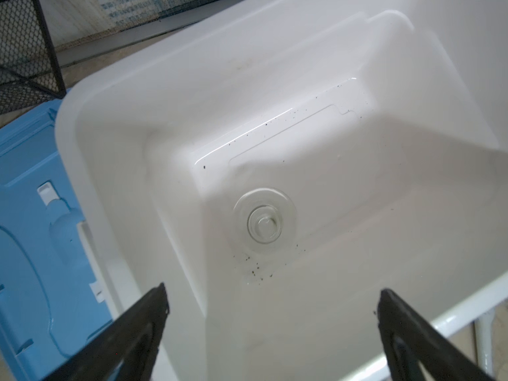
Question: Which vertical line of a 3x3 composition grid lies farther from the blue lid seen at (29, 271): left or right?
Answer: right

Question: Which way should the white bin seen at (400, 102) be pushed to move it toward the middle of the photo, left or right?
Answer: left

